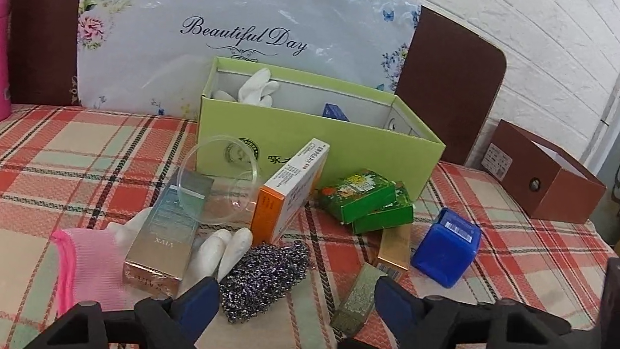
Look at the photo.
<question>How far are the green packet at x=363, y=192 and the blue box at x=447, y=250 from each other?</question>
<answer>10.1 cm</answer>
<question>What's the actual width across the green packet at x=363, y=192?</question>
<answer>6.9 cm</answer>
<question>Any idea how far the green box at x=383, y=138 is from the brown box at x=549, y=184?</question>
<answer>35.2 cm</answer>
